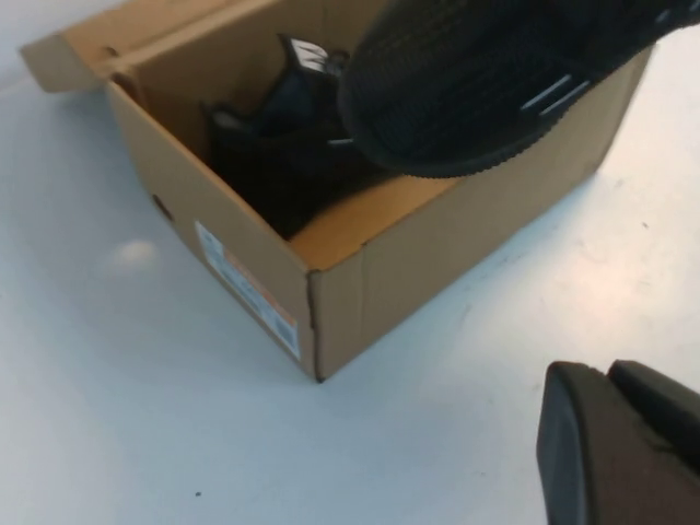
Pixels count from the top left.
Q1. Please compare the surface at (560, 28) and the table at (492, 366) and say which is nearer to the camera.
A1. surface at (560, 28)

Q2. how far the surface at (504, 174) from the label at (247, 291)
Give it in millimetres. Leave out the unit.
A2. 185

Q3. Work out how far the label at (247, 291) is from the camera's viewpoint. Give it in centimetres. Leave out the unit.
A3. 44.7

